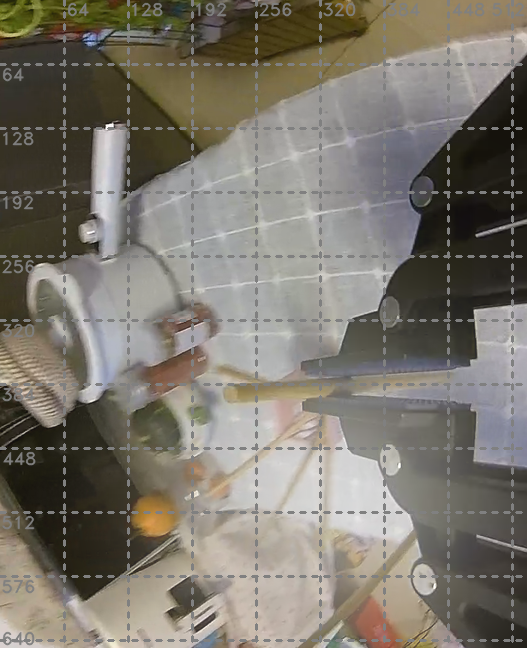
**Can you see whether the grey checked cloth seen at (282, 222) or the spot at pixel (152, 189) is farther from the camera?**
The spot at pixel (152, 189).

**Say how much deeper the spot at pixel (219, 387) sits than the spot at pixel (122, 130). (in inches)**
~7.4 inches.

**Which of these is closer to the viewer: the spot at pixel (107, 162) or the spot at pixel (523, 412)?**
The spot at pixel (523, 412).

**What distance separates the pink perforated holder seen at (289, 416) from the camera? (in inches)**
~17.1 inches.

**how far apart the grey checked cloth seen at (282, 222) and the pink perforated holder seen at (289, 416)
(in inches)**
~9.0 inches.

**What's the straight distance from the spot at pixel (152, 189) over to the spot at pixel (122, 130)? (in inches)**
~5.3 inches.

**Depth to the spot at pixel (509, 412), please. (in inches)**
~13.3 inches.

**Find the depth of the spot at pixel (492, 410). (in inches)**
~13.9 inches.

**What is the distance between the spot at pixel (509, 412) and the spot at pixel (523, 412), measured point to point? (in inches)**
~0.6 inches.

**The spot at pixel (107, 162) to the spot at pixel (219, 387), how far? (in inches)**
~15.5 inches.

